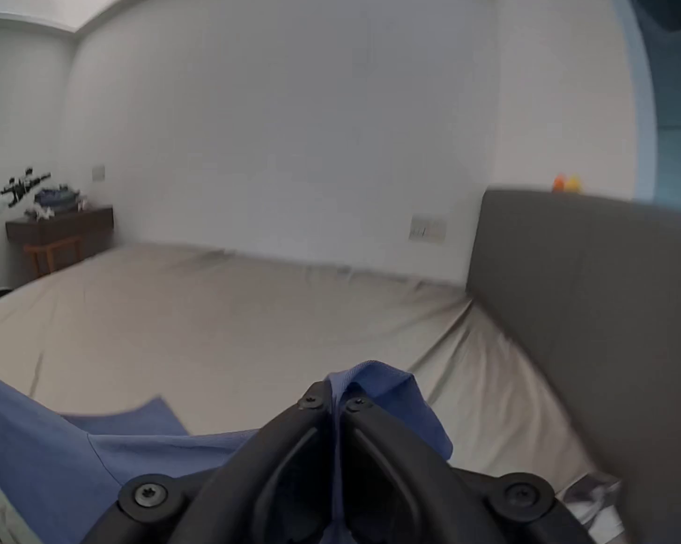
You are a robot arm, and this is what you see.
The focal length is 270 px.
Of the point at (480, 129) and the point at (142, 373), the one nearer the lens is the point at (142, 373).
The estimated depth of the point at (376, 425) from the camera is 7.5 cm.
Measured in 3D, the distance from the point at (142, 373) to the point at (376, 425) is 61.6 cm.
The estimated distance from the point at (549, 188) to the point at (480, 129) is 60.9 cm.
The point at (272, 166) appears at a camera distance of 120.0 cm.
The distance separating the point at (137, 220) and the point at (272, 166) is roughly 99.2 cm.
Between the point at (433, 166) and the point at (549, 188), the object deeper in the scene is the point at (433, 166).
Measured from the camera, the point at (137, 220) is 135.7 cm away.
